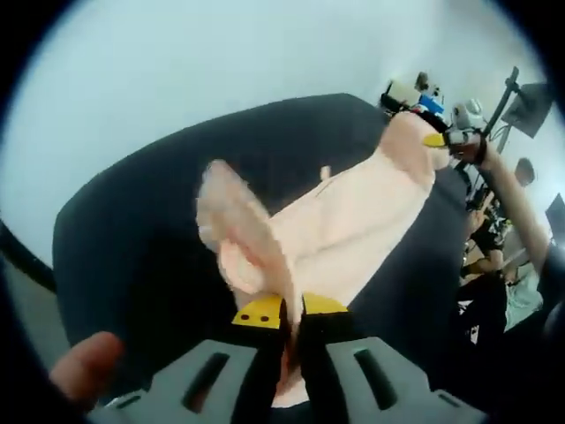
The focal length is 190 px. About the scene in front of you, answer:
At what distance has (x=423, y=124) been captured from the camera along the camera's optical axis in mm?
308

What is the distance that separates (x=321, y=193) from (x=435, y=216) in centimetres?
28.6

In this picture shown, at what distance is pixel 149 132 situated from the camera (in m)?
0.304

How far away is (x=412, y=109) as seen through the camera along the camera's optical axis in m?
0.541

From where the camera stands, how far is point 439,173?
0.441 metres

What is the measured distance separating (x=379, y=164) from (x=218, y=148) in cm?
33.6

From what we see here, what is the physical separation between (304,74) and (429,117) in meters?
0.494

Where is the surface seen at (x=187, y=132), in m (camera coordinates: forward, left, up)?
(0.360, 0.231, 0.184)

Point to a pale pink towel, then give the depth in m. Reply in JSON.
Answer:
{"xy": [353, 230], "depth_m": 0.238}

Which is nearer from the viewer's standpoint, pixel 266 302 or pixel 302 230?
pixel 266 302

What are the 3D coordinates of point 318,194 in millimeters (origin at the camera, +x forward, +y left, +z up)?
(271, -45, 26)

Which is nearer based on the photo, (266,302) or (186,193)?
(266,302)

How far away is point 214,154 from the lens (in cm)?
32.5

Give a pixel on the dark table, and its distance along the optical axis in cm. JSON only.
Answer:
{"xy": [142, 230], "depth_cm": 21.2}

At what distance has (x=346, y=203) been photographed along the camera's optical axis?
0.265 meters

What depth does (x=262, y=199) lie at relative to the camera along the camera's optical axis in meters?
0.277

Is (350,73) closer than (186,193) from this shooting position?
No

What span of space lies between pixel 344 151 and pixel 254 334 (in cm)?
40.1

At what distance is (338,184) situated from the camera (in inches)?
11.42
